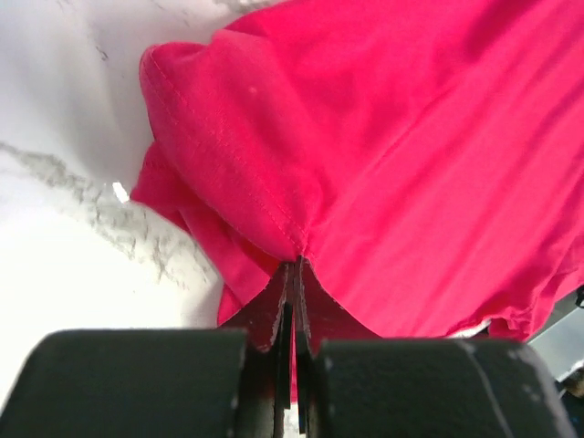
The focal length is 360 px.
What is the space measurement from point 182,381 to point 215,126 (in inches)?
4.73

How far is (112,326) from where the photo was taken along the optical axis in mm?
189

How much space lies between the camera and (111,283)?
0.175 meters

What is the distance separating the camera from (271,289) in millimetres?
106

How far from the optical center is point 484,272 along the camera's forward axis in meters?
0.361

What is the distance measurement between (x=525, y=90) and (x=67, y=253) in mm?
287

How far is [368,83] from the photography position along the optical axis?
0.180m

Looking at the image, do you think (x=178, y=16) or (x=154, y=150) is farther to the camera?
(x=154, y=150)

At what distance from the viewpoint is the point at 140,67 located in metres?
0.129

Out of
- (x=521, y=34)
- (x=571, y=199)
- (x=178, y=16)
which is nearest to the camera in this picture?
(x=178, y=16)

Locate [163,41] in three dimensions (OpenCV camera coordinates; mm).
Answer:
(-50, -66, 132)

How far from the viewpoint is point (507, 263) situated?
0.375 metres

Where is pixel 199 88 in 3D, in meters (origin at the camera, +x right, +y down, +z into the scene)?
(-0.036, -0.049, 0.133)

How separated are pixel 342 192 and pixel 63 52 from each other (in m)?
0.127

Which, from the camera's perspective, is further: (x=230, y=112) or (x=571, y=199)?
(x=571, y=199)

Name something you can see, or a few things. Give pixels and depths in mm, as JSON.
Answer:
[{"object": "red cloth", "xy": [383, 137], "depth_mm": 193}]

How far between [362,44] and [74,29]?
11.9cm

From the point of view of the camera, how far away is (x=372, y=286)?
0.902 ft
